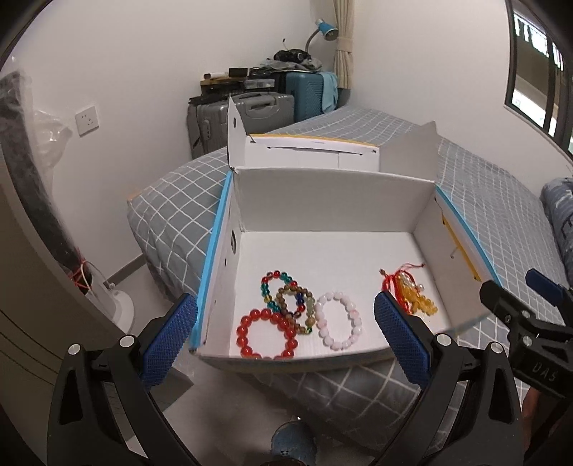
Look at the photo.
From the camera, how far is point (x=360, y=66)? 1001 millimeters
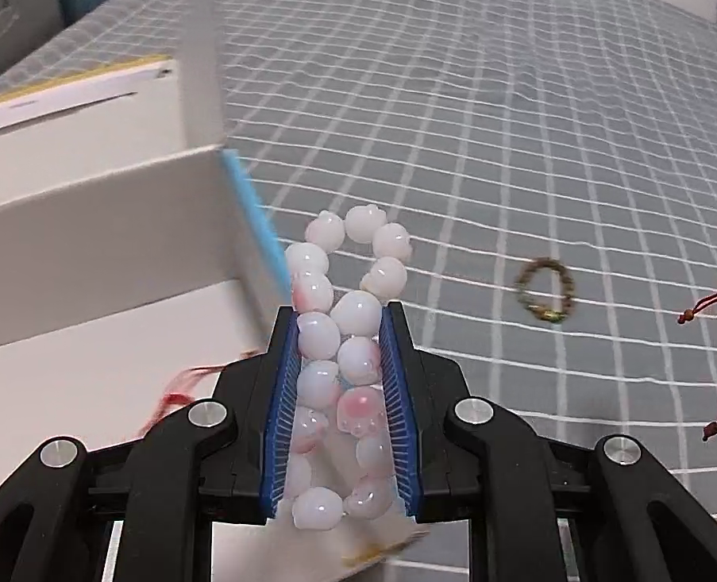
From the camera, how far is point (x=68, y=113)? 406 millimeters
